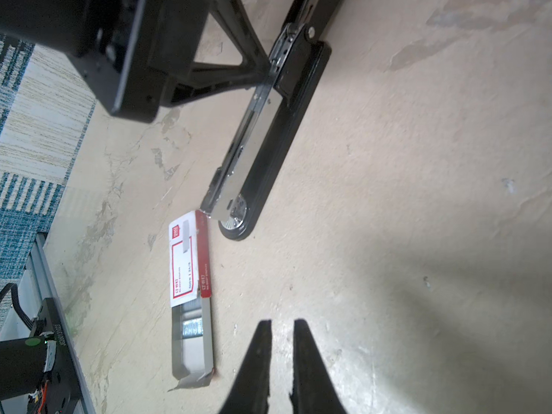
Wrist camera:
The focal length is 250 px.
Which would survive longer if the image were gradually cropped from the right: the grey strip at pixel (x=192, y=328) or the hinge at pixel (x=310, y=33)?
the grey strip
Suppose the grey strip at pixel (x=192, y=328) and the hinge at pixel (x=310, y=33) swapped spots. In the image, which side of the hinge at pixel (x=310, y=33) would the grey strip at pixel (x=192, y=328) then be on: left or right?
right
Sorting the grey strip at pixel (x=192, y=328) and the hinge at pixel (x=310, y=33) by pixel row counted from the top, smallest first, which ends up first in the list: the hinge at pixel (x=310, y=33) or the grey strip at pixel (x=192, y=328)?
the hinge
